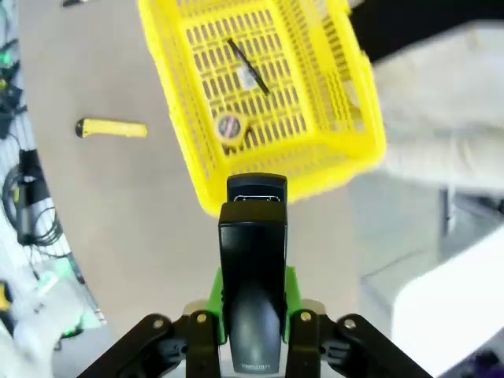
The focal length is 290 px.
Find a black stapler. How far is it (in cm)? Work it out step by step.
Pixel: (253, 291)
Edge pixels: (222, 273), (285, 273)
Apparent size = 285 - 222 = 63 px
True size ≈ 2.8 cm
Distance from the camera = focal length * true size / apparent size = 290 * 2.8 / 63 = 12.9 cm
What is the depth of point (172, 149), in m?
0.504
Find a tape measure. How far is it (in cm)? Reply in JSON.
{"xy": [229, 127], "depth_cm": 47.8}
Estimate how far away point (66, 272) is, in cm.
66.2
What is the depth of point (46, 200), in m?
0.619
